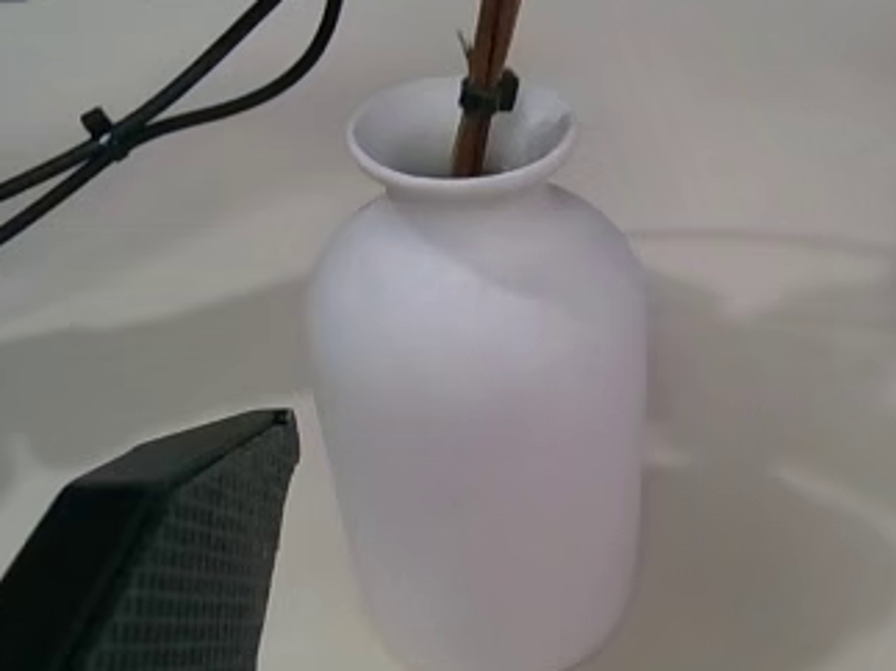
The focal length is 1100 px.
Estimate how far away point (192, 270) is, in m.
0.395
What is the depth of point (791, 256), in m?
0.399
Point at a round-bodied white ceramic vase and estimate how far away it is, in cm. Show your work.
Position in the image: (478, 422)
Edge pixels: (314, 382), (644, 382)
Apparent size = 644 - 314 = 330 px
Real size ~ 6.8 cm
Depth = focal length * real size / apparent size = 1100 * 6.8 / 330 = 22.7 cm
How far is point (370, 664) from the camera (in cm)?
26.8
